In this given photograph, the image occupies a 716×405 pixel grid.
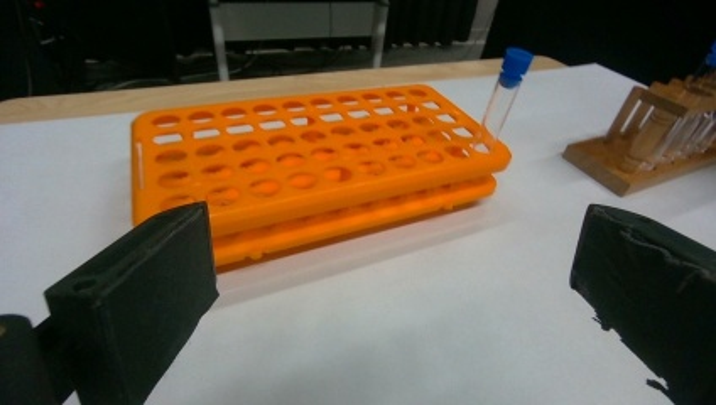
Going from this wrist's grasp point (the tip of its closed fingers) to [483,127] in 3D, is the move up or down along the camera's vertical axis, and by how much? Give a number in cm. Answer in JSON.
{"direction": "up", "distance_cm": 5.9}

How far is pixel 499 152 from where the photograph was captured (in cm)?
26.3

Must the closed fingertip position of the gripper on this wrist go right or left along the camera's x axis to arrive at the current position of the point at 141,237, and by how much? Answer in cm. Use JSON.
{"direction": "left", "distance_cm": 5.1}

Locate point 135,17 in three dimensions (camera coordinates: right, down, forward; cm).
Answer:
(-86.0, -71.9, 140.7)

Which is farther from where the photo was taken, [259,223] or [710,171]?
[710,171]

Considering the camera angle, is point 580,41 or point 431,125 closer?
point 431,125

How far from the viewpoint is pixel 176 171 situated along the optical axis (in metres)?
0.21

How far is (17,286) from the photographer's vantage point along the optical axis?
0.652ft

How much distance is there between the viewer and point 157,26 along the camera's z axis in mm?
1377

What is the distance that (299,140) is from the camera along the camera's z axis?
0.25 metres

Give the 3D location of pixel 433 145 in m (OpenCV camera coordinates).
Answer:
(0.053, -0.041, 0.260)

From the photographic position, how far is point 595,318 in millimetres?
220

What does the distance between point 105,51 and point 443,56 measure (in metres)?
1.88

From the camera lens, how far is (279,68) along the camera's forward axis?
196.6cm

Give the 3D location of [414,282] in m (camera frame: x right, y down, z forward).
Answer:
(0.035, 0.049, 0.228)

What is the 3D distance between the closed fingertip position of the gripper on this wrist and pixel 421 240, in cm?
14.8

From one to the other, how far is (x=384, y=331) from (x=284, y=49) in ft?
7.25

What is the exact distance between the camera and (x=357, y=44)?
2255mm

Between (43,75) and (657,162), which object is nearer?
(657,162)

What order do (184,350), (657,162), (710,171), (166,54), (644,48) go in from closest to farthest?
1. (184,350)
2. (657,162)
3. (710,171)
4. (644,48)
5. (166,54)

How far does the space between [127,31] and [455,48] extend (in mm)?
1994

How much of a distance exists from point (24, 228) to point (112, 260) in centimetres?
23.7

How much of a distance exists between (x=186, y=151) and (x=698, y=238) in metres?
0.39

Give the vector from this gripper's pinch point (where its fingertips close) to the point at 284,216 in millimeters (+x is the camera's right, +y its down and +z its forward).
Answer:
(-51, 0, 93)

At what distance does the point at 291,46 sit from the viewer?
2.12 meters

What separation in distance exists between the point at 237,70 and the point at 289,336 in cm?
193.4

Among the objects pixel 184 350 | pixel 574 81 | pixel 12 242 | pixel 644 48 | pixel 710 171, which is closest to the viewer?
pixel 184 350
